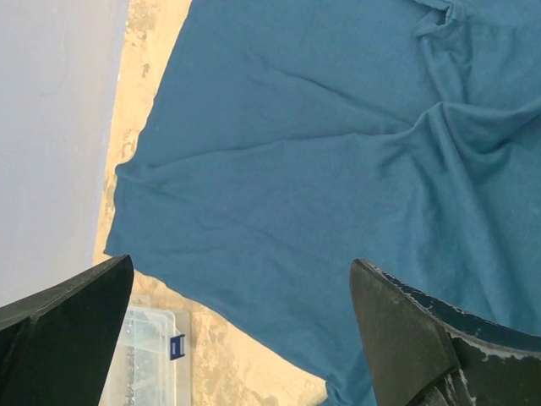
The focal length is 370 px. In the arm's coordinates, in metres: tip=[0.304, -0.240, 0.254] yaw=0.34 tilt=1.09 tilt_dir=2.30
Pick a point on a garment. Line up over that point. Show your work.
Garment: pixel (362, 156)
Going straight down, the gripper lands at: (396, 256)
Offset right in the image ~ -0.017 m
Offset up in the image ~ 0.089 m
Image right, in the arm's axes = (cos(yaw), sin(yaw)) = (cos(0.34), sin(0.34)) = (0.943, 0.333)
Image up, in the arm's axes = (-sin(yaw), cos(yaw)) = (-0.333, 0.943)
Move = offset right * image right + offset up * image up = -0.017 * (0.943, 0.333) + 0.089 * (-0.333, 0.943) = (-0.046, 0.078) m
Goal = tip + move = (0.304, -0.240) + (-0.046, 0.078) = (0.258, -0.162) m
Length of the move = sqrt((-0.046)**2 + 0.078**2) = 0.091 m
Lined up before moving (within 0.02 m)? 0.091 >= 0.02, so no
